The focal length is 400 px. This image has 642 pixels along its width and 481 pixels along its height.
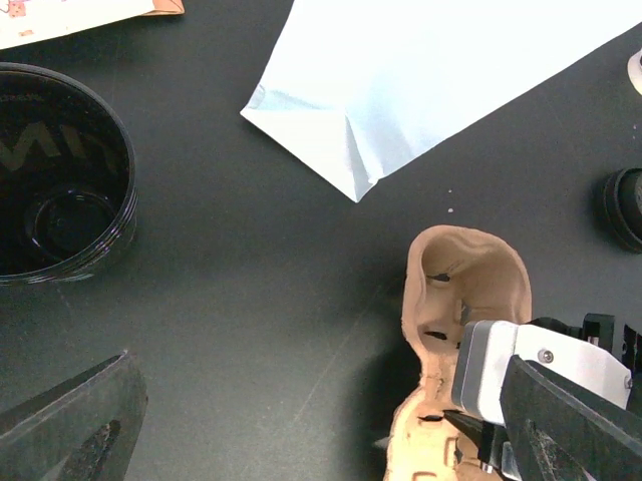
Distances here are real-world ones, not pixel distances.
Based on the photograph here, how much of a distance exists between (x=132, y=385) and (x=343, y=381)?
20.6 centimetres

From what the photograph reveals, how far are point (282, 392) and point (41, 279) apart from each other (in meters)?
0.163

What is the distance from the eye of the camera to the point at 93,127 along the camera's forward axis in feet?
0.601

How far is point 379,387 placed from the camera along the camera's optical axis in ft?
0.932

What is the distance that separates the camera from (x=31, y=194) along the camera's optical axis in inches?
8.71

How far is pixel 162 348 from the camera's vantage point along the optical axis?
0.245 m

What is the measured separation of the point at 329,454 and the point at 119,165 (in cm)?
22.1

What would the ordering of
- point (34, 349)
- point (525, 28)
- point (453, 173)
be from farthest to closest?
point (453, 173)
point (34, 349)
point (525, 28)

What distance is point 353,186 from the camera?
0.298 m

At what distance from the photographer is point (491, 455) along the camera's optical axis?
202mm

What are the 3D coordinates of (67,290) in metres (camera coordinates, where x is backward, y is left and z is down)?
(-0.236, 0.154, 0.028)

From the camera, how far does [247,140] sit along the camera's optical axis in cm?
29.2

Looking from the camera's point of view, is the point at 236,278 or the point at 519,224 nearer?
the point at 236,278

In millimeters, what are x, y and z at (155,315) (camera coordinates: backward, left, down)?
(-248, 105, 46)

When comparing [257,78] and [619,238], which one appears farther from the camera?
[619,238]

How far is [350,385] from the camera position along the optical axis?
27.8 centimetres

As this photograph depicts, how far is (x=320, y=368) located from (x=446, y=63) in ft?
0.666
